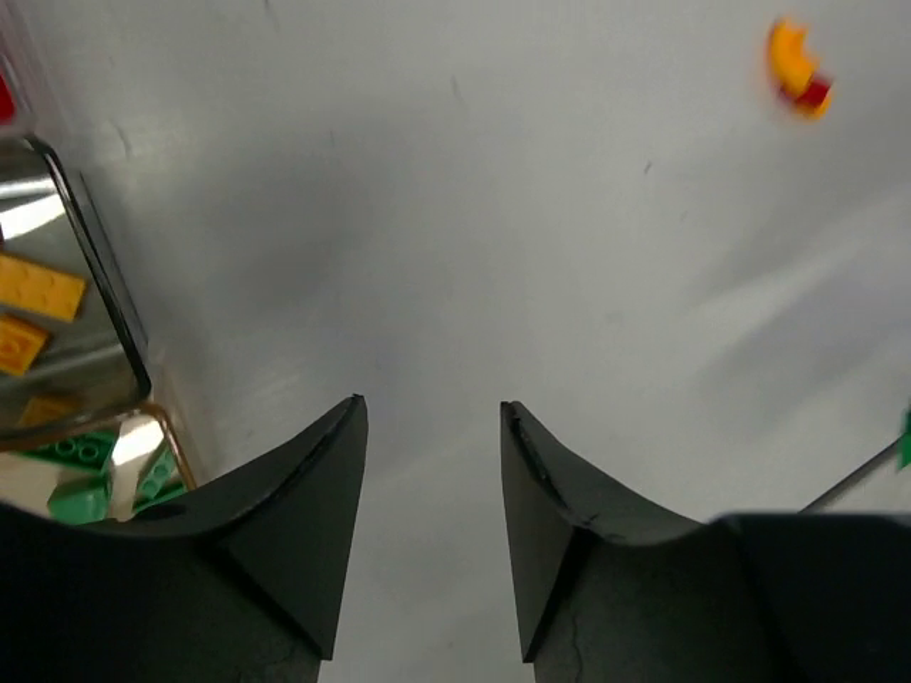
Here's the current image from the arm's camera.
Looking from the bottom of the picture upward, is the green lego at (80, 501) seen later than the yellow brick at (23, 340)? no
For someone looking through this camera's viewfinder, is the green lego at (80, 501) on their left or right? left
